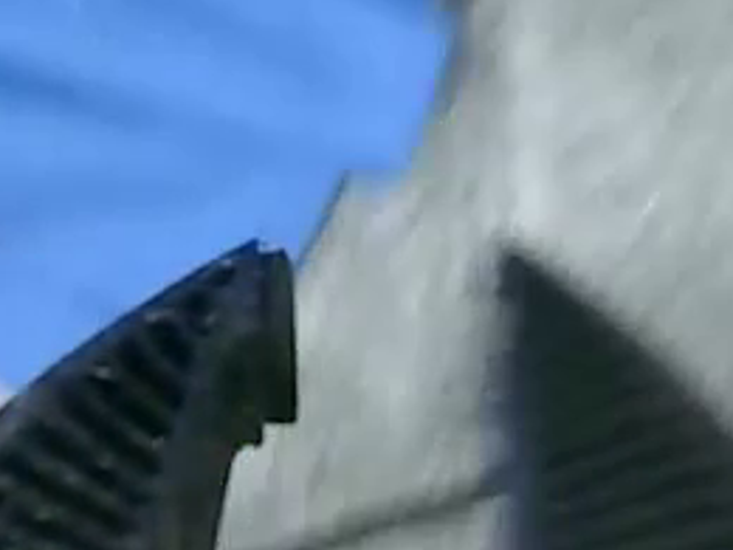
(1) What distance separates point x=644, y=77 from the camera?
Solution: ~18.2cm.
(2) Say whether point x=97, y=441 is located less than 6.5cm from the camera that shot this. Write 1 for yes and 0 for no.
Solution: 0
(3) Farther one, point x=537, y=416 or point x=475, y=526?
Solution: Point x=475, y=526.
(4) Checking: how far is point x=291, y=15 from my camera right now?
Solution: ~18.0cm.
